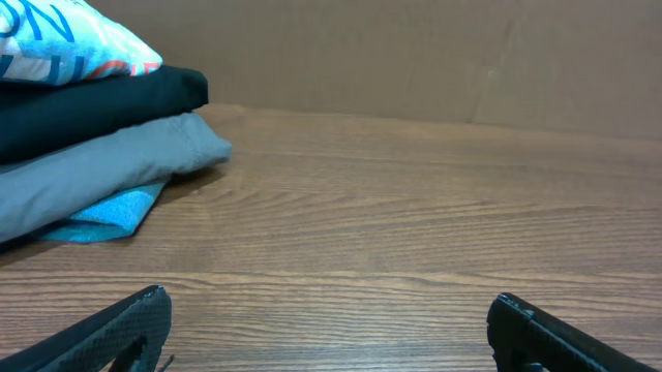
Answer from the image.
1. If the grey garment located at (56, 184) were slid sideways to the nearer side edge of the photo, which edge would it reach, left or right?
[A] left
[B] right
[A]
2. Going by the picture, should the grey garment located at (56, 184) be shifted left or right to make it less off-centre?
[A] left
[B] right
[B]
